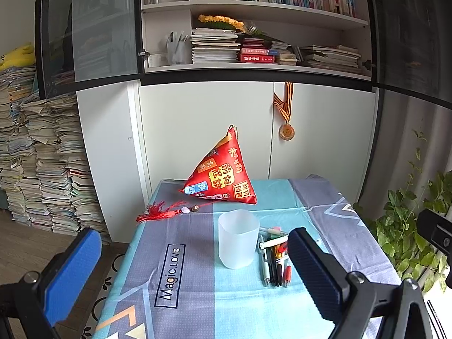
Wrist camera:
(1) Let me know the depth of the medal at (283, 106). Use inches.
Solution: 31.5 inches
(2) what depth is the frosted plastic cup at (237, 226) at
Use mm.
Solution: 413 millimeters
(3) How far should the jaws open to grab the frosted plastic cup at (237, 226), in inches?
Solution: 2.7 inches
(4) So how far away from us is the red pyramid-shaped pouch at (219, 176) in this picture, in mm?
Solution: 558 millimeters
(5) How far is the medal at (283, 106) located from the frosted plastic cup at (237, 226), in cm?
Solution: 58.2 centimeters
